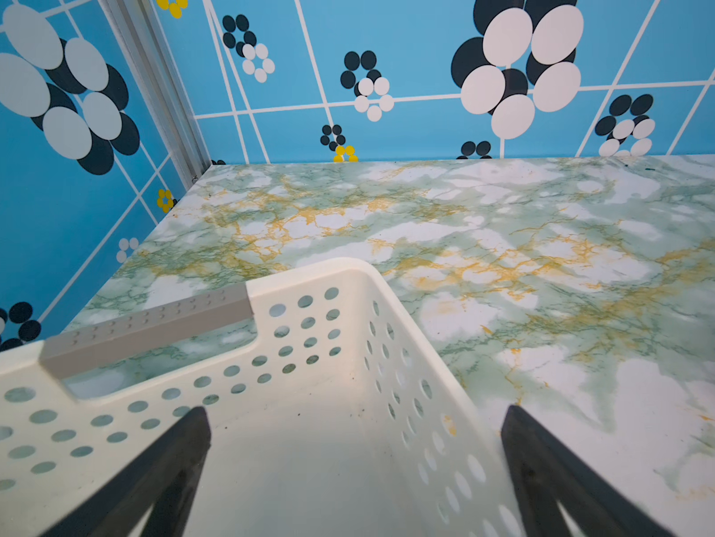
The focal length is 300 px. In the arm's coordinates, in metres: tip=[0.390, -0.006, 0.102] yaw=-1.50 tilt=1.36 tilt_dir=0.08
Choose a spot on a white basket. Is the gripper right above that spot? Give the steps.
White basket: pixel (324, 271)
Going straight down, the gripper lands at: (361, 509)
Gap right in the picture ≈ -0.014 m
Gap up in the picture ≈ 0.077 m
Picture right, in the arm's axes = (cos(yaw), sin(yaw)) = (cos(-1.50), sin(-1.50)) = (0.071, -0.997)
Picture up, in the arm's axes = (-sin(yaw), cos(yaw)) = (0.997, 0.071)
Move = gap right × picture right + gap up × picture up = -0.014 × (0.071, -0.997) + 0.077 × (0.997, 0.071) = (0.076, 0.019) m
Target = tip + move = (0.390, -0.006) + (0.076, 0.019) = (0.466, 0.013) m
Distance to move = √(0.076² + 0.019²) = 0.078 m
Lined up (within 0.02 m)? 0.078 ≥ 0.02, so no
